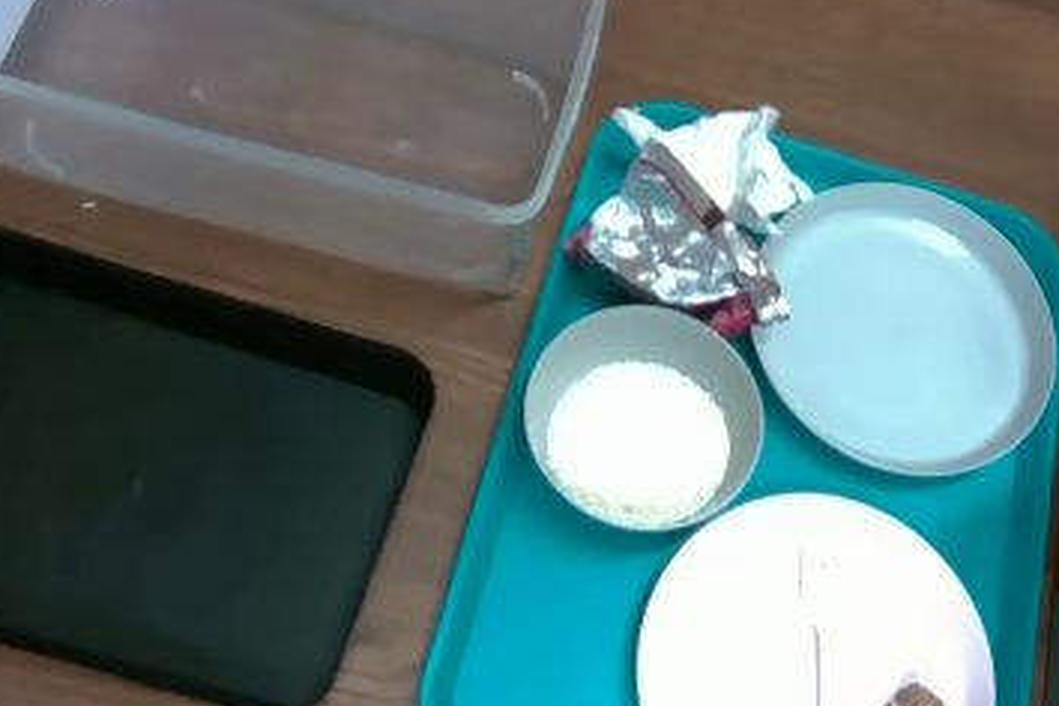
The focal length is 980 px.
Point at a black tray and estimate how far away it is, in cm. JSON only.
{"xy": [85, 450], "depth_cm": 48.2}
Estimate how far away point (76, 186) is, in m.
0.524
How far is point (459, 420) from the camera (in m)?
0.520
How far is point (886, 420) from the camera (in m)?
0.555
